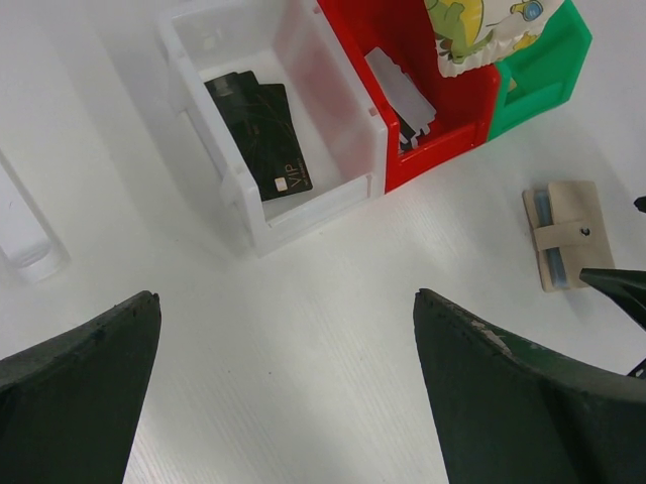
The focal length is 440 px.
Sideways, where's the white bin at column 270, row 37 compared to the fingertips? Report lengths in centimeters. Measured left/right from the fingertips, the white bin at column 270, row 37 sits 1.4 centimeters left.
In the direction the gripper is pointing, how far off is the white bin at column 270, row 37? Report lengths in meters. Projected onto the approach axis, the distance from the fingertips to the white bin at column 270, row 37 comes to 0.301 meters.
